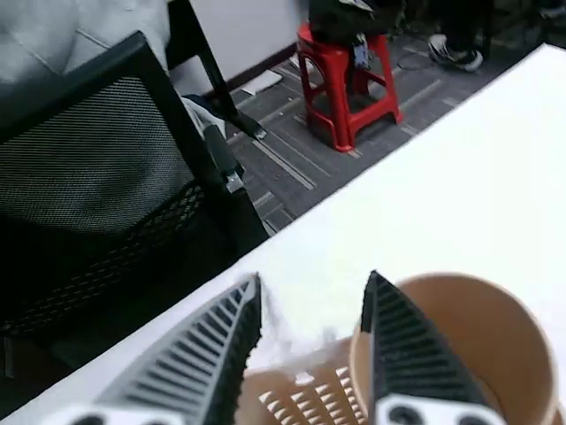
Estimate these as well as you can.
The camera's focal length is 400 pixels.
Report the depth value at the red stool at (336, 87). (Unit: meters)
Roughly 1.448 m.
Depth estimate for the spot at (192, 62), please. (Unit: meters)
The depth is 1.923 m.
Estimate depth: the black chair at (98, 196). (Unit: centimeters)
Its depth is about 59.5 cm.
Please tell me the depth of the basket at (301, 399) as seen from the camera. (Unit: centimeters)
Somewhere near 22.9 cm.
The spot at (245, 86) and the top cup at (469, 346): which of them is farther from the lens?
That would be the spot at (245, 86).
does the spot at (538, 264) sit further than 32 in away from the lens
nope
